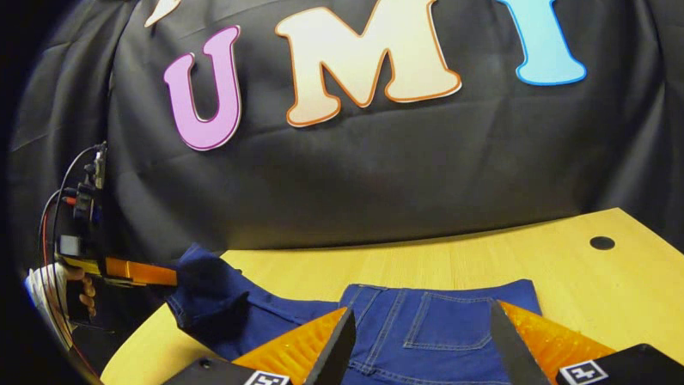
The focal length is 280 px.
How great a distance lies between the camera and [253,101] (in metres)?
0.593

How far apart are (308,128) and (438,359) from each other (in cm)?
53.2

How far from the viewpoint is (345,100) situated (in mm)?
544

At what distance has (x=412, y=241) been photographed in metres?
0.625

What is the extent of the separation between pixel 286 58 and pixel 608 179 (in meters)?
0.850

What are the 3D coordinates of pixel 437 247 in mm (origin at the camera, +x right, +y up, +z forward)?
(210, -140, 573)

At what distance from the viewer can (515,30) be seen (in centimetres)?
39.8

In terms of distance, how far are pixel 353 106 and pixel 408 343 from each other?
0.490m

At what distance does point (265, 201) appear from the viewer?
68.2 cm

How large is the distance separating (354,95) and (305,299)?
0.473 m

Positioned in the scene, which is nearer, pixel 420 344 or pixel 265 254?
pixel 420 344

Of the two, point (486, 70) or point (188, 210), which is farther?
point (188, 210)

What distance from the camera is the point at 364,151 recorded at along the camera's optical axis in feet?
1.864

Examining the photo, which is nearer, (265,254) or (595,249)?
(595,249)

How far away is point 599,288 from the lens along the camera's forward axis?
26.4 centimetres

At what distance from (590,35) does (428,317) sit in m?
0.749

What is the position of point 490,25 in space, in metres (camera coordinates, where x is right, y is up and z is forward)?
(0.281, 0.412, 0.415)

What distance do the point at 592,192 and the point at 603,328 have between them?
43.1 centimetres

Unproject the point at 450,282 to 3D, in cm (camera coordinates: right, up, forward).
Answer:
(19.0, -18.9, 44.6)

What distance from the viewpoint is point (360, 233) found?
653mm

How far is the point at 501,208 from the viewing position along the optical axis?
1.750 ft
